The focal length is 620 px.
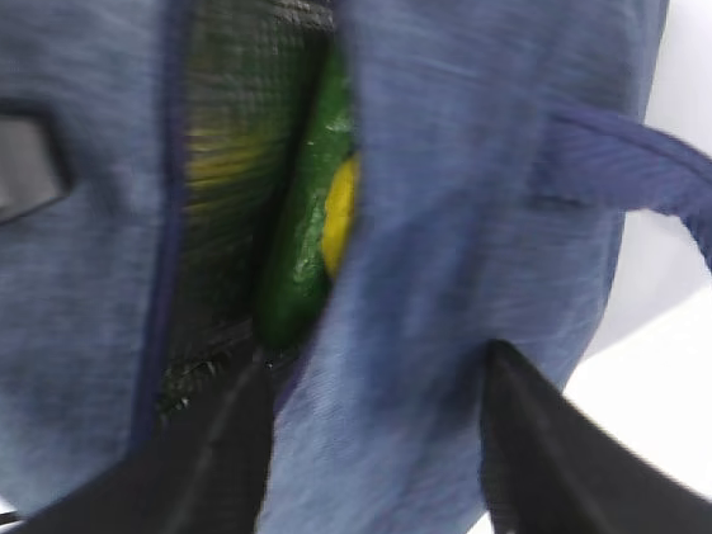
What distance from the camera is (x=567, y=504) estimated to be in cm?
7.2

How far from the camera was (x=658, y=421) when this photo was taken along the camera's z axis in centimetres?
26.5

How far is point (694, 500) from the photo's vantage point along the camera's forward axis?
0.227 ft

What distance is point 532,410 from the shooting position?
0.299ft

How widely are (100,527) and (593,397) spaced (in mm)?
256

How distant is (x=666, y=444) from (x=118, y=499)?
25.2 cm

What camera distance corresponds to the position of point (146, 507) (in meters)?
0.071

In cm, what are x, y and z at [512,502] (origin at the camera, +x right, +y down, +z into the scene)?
(2.5, 3.8, 10.0)

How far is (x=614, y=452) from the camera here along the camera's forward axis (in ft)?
0.264

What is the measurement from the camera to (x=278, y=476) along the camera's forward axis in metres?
0.123

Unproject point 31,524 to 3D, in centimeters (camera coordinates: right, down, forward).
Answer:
(-3.5, 2.7, 6.9)

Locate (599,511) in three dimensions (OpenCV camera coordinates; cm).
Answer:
(2.6, 2.6, 6.7)

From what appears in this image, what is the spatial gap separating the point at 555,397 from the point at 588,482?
22 millimetres

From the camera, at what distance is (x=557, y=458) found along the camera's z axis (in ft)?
0.260

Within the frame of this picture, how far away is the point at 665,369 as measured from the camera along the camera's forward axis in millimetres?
262
